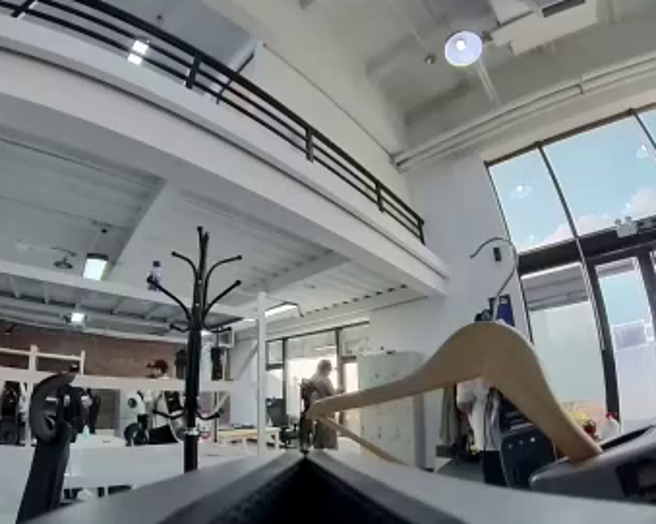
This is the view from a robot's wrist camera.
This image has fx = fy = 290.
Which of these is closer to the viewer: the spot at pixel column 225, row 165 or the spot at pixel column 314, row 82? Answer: The spot at pixel column 225, row 165.
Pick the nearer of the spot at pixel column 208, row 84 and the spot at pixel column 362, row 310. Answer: The spot at pixel column 208, row 84.
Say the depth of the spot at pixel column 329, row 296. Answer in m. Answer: 4.87 m.
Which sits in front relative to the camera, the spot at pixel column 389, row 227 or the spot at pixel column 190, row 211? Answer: The spot at pixel column 190, row 211.
